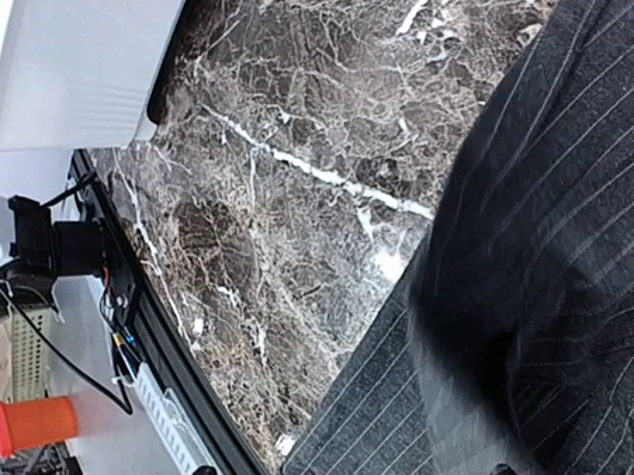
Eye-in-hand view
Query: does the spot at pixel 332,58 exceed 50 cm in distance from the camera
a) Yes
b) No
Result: b) No
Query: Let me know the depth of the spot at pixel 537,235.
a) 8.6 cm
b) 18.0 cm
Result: b) 18.0 cm
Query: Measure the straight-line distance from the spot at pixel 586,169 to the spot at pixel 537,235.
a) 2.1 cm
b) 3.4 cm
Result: b) 3.4 cm
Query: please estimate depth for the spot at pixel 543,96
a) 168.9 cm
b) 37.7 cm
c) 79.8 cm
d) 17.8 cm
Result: d) 17.8 cm
